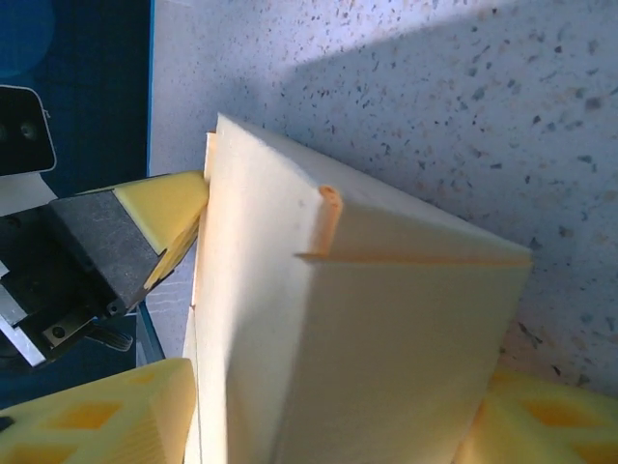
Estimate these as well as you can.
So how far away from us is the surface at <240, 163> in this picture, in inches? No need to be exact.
The depth is 4 inches.
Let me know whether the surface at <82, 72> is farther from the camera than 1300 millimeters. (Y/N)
N
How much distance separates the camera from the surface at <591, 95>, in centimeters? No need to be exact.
Around 8 centimeters.
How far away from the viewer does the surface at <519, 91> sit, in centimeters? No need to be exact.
9 centimeters.
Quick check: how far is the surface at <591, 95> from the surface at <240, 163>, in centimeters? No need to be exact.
The distance is about 9 centimeters.
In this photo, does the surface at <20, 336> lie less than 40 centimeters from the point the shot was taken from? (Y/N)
Y
